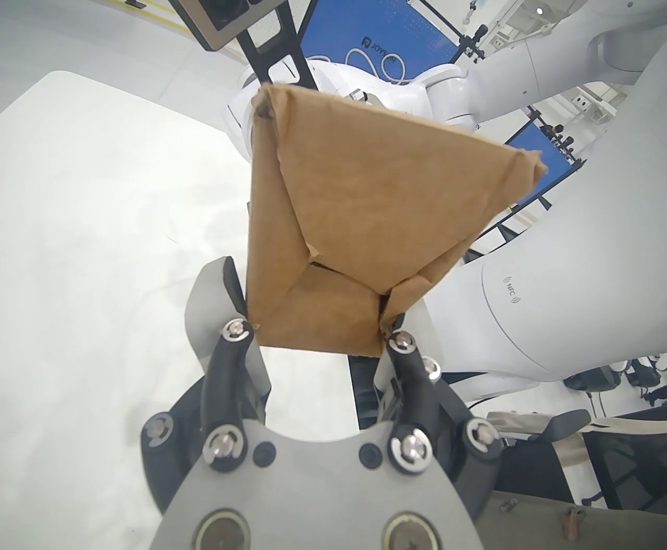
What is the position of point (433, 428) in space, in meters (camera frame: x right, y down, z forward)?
(0.029, 0.038, 0.062)

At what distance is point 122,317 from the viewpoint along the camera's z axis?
290 millimetres

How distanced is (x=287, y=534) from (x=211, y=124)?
1.963 m

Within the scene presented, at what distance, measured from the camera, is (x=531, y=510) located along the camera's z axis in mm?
388

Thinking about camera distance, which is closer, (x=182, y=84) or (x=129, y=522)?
(x=129, y=522)

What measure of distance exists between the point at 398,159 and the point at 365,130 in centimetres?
1.2

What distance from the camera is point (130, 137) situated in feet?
1.409

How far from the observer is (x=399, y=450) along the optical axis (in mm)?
56

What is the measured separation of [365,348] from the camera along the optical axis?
0.378 ft

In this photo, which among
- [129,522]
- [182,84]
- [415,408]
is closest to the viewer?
[415,408]

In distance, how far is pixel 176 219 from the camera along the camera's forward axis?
397mm

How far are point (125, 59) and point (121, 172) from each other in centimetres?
192.2

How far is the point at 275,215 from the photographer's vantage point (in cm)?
7.7

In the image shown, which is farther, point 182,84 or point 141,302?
point 182,84

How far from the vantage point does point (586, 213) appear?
26.1 cm

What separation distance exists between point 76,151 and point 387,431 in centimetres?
55.4

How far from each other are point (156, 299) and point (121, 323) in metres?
0.049

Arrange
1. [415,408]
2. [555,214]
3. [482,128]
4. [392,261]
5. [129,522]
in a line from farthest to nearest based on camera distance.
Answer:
[482,128] → [555,214] → [129,522] → [392,261] → [415,408]

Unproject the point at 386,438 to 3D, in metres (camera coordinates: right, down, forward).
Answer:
(0.017, 0.039, 0.061)

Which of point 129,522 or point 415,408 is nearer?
point 415,408

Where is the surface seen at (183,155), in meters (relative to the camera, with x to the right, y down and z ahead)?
(-0.263, -0.242, 0.474)

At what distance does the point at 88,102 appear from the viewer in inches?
16.43

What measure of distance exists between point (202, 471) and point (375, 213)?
8.0cm
